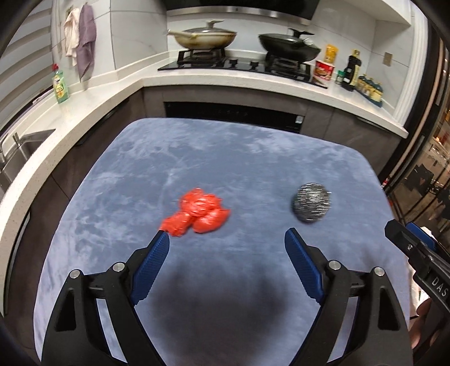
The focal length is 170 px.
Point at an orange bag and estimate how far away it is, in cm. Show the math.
Position in the image: (213, 220)
Opposite edges: (194, 230), (230, 211)
Size in the image = sqrt((230 - 194)**2 + (230 - 211)**2) = 41 px
Physical size ~ 5.3 cm
Distance = focal length * physical size / size in the image = 170 * 5.3 / 41 = 22.0 cm
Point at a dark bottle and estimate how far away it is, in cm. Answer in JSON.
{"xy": [350, 78], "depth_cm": 63.2}
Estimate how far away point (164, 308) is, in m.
0.15
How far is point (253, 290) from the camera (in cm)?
17.6
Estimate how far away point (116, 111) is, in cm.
47.1
